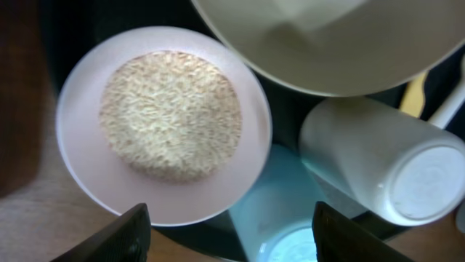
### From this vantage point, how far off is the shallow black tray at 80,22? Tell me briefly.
It's about 5.9 inches away.

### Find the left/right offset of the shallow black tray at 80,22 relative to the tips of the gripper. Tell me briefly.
It comes to 3.8 inches to the left.

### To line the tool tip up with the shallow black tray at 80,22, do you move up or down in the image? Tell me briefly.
That's a move up.

